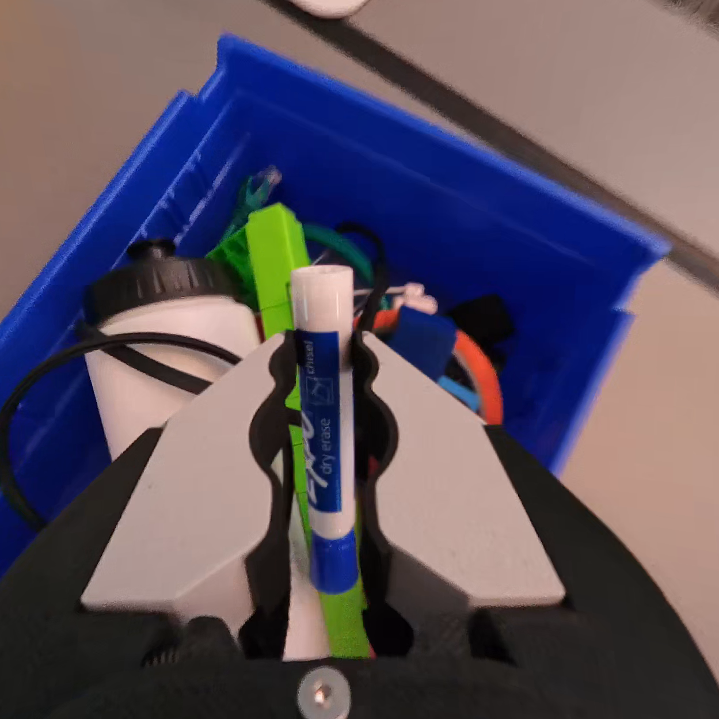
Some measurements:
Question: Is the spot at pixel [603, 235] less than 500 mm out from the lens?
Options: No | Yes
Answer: Yes

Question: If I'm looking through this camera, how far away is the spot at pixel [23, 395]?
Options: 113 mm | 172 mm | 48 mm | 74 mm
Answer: 172 mm

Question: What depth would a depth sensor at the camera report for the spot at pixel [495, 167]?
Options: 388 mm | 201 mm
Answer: 201 mm

